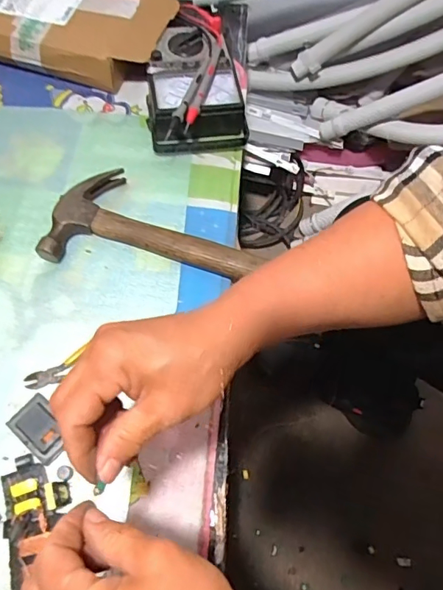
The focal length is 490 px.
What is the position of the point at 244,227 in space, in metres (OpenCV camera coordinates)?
(0.041, -0.123, 0.888)

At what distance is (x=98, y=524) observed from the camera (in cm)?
26.4

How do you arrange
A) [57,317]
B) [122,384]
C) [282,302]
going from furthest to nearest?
[57,317]
[282,302]
[122,384]

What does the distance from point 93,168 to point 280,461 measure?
50.3 cm

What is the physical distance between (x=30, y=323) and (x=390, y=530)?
1.905 feet

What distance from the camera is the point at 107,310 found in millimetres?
509

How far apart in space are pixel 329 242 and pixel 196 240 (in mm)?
234

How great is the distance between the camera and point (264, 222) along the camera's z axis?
2.919ft

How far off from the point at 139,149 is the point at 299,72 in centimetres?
36.3

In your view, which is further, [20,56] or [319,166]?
[319,166]

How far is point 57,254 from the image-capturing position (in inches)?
20.36

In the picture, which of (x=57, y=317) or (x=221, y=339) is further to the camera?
(x=57, y=317)

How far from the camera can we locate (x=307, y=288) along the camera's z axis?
0.301 metres

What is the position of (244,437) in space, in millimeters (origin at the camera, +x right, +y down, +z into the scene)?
(35, 217, 750)

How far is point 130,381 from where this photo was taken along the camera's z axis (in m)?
0.268

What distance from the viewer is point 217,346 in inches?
11.12

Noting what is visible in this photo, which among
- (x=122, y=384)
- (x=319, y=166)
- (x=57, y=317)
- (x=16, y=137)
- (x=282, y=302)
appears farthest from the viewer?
(x=319, y=166)

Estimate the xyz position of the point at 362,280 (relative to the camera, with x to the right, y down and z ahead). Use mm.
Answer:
(86, -9, 306)

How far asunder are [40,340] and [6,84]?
367mm

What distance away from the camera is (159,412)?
0.898ft

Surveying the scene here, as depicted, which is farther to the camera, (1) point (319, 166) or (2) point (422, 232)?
(1) point (319, 166)

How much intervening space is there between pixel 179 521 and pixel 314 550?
348 mm

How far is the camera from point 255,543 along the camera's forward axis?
2.284 feet
